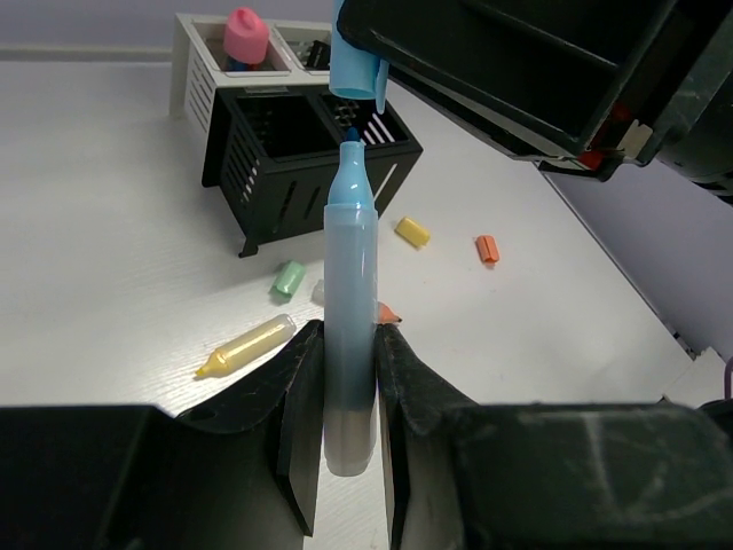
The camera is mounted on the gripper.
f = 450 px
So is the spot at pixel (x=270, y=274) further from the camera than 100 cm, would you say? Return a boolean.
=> false
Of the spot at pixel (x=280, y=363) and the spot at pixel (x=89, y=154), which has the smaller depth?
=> the spot at pixel (x=280, y=363)
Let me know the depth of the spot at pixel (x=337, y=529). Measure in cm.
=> approx. 37 cm
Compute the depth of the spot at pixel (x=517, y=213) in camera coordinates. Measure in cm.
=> approx. 71 cm
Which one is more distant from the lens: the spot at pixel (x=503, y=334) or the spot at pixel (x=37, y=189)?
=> the spot at pixel (x=503, y=334)
